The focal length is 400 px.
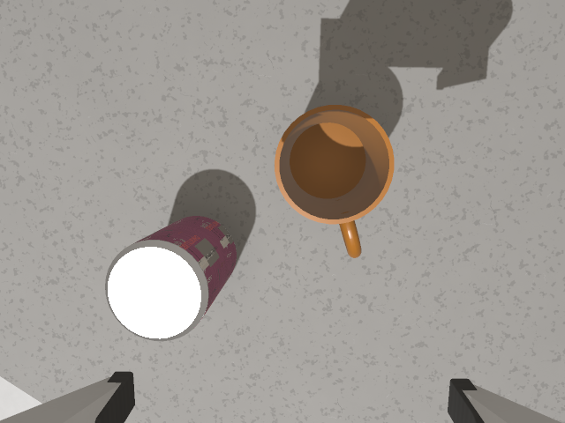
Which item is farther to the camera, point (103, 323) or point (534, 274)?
point (103, 323)

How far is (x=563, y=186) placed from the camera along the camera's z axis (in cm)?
34.5

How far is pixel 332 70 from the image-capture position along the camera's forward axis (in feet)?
1.132

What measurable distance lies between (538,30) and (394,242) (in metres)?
0.213

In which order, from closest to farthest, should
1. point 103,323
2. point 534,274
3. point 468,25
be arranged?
point 468,25
point 534,274
point 103,323

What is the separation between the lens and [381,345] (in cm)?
38.0

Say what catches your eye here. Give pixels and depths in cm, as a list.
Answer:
- mug [335, 167]: 35.4 cm
- can [170, 278]: 26.9 cm

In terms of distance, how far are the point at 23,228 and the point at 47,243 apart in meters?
0.028

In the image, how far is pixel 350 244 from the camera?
10.57 inches

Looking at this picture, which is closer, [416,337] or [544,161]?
[544,161]

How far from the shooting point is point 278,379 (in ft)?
1.291

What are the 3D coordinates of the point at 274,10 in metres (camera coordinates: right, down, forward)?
(-0.006, -0.174, 0.341)

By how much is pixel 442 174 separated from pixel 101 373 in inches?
15.32

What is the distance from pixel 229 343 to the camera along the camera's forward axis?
15.42 inches

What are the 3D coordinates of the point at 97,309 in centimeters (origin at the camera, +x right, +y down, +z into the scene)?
(-18.6, 9.9, 39.7)

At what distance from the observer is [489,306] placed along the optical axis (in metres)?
0.366

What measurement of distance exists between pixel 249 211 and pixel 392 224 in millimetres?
132

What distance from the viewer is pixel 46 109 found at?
0.370 metres
